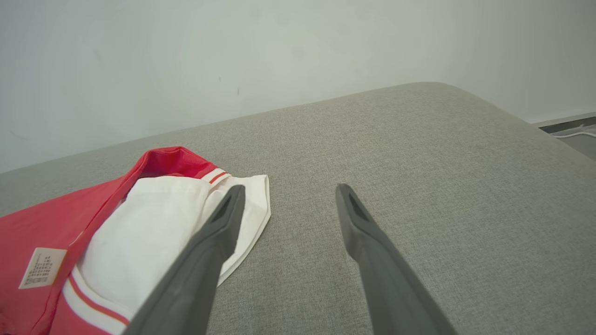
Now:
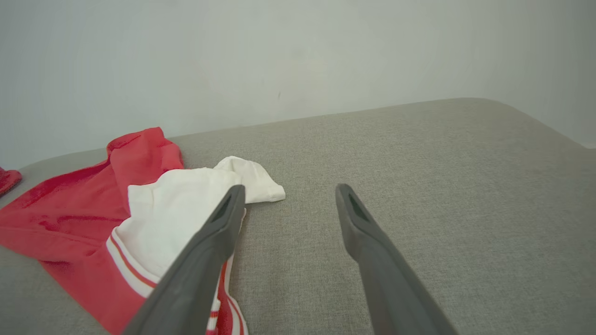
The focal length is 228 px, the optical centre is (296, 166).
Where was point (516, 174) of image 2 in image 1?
[459, 151]
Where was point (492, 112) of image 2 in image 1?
[440, 94]
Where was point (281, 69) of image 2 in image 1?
[237, 63]
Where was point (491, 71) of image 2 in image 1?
[440, 55]
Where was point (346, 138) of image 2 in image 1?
[302, 129]
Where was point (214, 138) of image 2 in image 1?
[168, 139]
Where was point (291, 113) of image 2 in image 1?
[251, 108]
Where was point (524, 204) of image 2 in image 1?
[466, 178]
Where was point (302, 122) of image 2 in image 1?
[259, 116]
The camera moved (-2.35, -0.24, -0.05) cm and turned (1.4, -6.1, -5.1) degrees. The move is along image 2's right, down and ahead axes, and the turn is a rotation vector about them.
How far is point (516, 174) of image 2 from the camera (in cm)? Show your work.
In image 1: (459, 151)
Lens distortion: too large to triangulate
Depth ~ 23.4 cm
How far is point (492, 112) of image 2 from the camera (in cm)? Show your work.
In image 1: (440, 94)
Lens distortion: too large to triangulate
Depth ~ 35.3 cm
